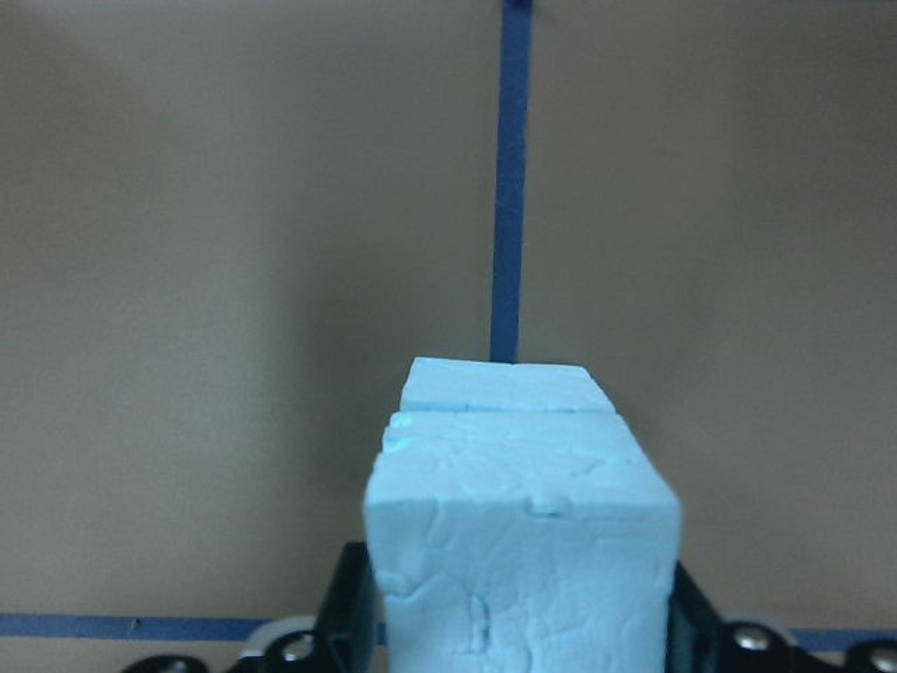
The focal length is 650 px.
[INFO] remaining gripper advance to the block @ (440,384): 4.5 centimeters
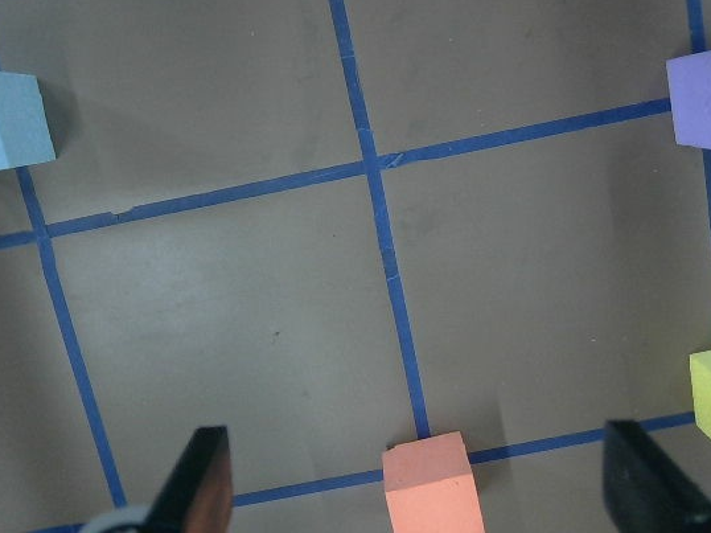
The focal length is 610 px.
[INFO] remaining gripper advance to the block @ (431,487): 22.8 centimeters
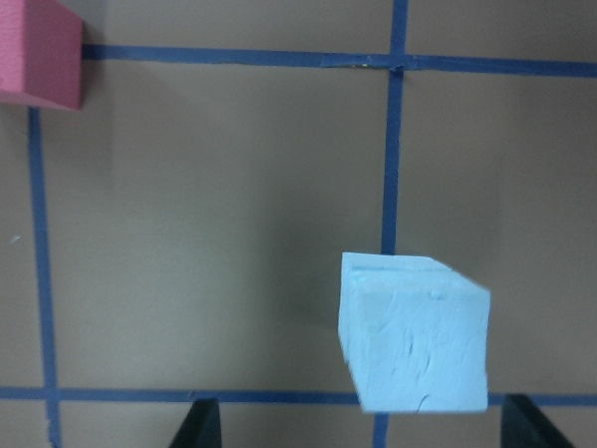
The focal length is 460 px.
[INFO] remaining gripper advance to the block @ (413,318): 6.0 centimeters
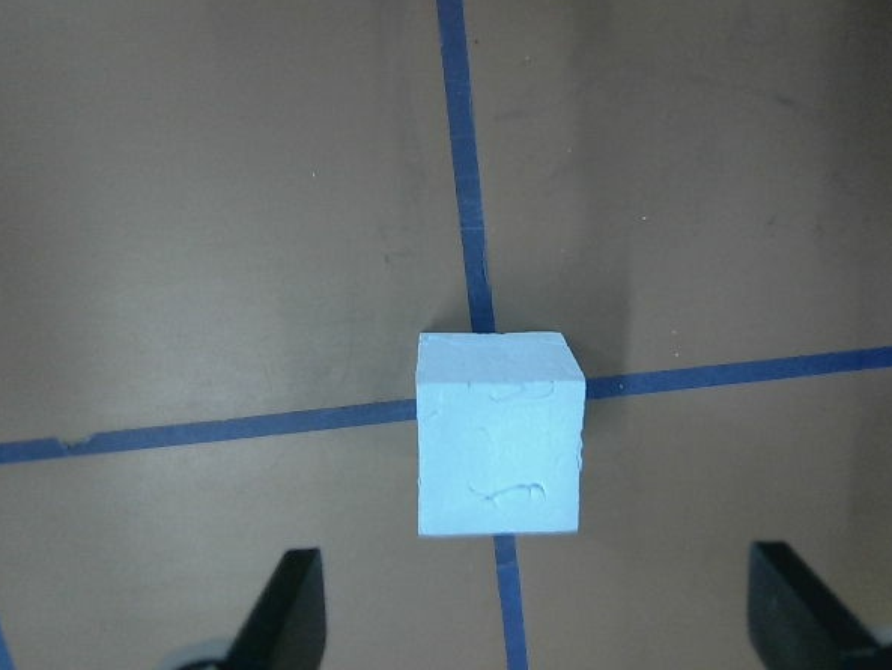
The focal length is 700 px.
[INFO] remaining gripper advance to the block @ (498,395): 8.1 centimeters
